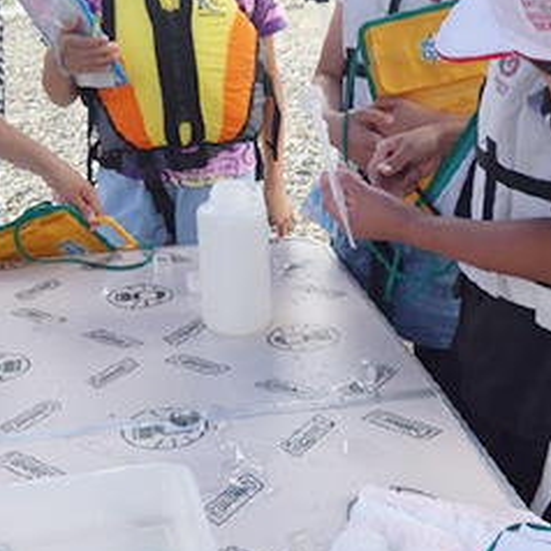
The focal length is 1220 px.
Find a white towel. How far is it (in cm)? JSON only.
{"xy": [410, 549], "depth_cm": 124.2}
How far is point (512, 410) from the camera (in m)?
1.679
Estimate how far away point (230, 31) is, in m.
2.467
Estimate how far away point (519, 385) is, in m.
1.664
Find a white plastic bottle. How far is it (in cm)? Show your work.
Position in the image: (234, 260)
Opposite edges: (232, 181), (237, 334)
Apparent size = √((237 − 232)² + (334 − 181)²) = 153 px
True size ≈ 20.6 cm
Distance from the camera = focal length × true size ÷ apparent size = 1220 × 20.6 ÷ 153 = 164.3 cm
